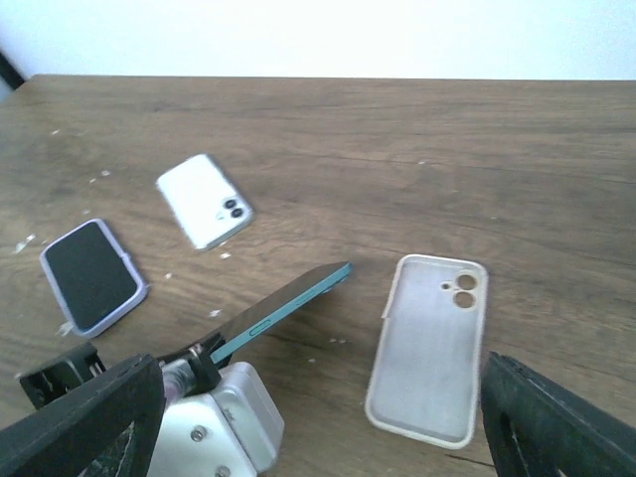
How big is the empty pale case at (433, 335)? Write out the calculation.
Real size ~ 15.4 cm
Endpoints: (416, 439), (446, 259)
Apparent size = sqrt((446 - 416)**2 + (439 - 259)**2) = 182 px
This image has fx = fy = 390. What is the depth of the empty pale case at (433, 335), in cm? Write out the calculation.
Depth = focal length * real size / apparent size = 390 * 15.4 / 182 = 33.0 cm
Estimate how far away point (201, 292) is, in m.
0.387
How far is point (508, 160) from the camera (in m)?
0.415
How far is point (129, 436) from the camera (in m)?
0.082
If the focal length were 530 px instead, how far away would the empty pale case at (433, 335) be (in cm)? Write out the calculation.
Depth = focal length * real size / apparent size = 530 * 15.4 / 182 = 44.8 cm
